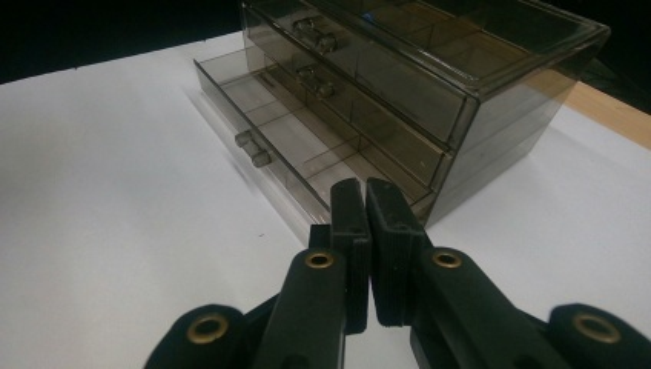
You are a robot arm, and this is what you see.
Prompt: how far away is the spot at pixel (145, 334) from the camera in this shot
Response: roughly 0.17m

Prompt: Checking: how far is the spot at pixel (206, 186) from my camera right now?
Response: roughly 0.24m

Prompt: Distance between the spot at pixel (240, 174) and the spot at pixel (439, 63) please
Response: roughly 0.16m

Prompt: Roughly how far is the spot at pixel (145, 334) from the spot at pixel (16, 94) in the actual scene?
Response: roughly 0.28m

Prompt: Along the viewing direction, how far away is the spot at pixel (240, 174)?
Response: roughly 0.25m

